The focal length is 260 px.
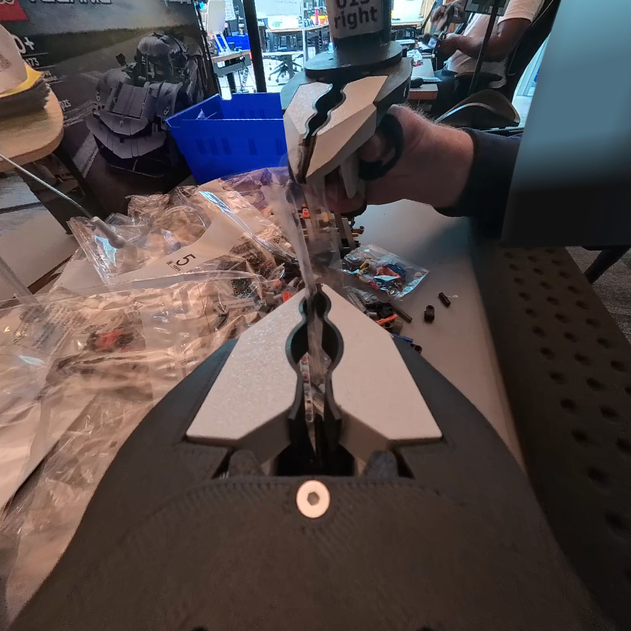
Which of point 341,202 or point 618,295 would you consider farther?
point 618,295

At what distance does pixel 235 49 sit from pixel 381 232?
12.675 ft

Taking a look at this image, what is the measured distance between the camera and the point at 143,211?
1.196ft

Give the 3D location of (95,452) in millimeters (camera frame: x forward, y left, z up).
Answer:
(188, 156, -97)

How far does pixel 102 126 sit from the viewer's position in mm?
364

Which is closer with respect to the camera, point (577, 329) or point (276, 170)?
point (577, 329)

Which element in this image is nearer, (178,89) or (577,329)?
(577,329)

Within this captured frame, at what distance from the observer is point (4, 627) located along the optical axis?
13.4 cm

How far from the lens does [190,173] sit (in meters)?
0.537

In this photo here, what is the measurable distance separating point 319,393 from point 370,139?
0.182 meters

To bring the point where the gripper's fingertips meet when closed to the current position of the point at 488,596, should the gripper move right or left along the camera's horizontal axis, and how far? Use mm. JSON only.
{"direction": "right", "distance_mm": 25}

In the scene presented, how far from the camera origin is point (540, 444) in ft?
0.559

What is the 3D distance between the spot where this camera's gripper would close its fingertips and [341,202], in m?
0.121

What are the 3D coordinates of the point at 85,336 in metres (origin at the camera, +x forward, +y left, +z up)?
(0.239, 0.208, -0.019)

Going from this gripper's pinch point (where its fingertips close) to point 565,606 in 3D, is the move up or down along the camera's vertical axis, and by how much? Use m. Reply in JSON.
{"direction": "down", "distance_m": 0.060}

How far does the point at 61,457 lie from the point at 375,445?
0.238m

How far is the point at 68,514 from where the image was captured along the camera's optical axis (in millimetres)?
164

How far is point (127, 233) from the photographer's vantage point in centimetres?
30.6

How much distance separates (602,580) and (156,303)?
0.325 meters

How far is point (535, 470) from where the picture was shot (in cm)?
16.6

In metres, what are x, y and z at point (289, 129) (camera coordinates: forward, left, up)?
(0.159, 0.015, 0.111)

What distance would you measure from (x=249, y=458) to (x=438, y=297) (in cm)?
26.9

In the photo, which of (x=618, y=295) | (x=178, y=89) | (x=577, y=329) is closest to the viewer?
(x=577, y=329)

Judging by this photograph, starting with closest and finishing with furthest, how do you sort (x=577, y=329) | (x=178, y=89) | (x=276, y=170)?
(x=577, y=329), (x=276, y=170), (x=178, y=89)

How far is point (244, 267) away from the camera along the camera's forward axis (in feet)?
0.960

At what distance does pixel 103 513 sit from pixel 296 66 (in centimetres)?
619.4

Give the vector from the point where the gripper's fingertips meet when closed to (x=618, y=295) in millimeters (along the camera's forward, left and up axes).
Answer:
(1095, -1425, 78)
